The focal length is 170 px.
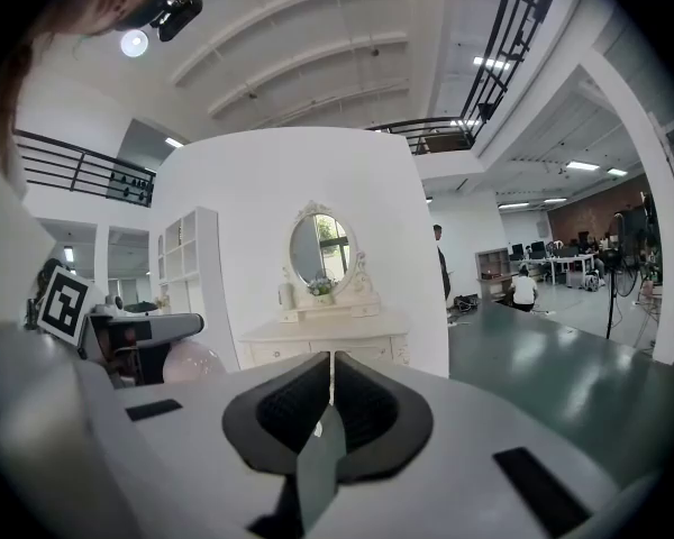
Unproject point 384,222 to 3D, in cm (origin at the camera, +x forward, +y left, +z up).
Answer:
(112.0, -32.6, 31.9)

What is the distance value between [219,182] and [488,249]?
200.82 inches

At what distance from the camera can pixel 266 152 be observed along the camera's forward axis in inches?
53.43

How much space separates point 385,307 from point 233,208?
5.290ft

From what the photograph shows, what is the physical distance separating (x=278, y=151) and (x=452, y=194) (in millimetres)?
3886

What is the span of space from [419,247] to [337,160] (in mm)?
897

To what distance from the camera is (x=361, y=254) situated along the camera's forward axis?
3.712 feet

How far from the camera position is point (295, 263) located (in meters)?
1.259

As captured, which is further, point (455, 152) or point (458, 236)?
point (458, 236)

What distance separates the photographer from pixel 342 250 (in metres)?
1.182

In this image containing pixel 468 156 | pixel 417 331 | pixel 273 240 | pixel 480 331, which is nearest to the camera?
pixel 417 331

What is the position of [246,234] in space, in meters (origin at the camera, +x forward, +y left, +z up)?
(1.393, 0.803, 0.317)

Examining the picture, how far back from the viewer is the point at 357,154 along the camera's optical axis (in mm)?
1157

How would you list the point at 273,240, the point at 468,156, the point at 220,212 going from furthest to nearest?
the point at 468,156, the point at 220,212, the point at 273,240

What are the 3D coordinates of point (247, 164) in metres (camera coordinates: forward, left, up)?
(1.410, 0.873, 1.037)

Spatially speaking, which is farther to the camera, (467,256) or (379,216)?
(467,256)

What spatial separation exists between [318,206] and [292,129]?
35.07 inches

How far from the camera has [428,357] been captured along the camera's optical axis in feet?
3.424

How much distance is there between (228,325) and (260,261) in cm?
73.9

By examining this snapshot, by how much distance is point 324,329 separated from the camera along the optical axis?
3.023 feet

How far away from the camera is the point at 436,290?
1.045 meters

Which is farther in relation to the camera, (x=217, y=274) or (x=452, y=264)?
(x=452, y=264)

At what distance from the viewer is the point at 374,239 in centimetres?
113.6
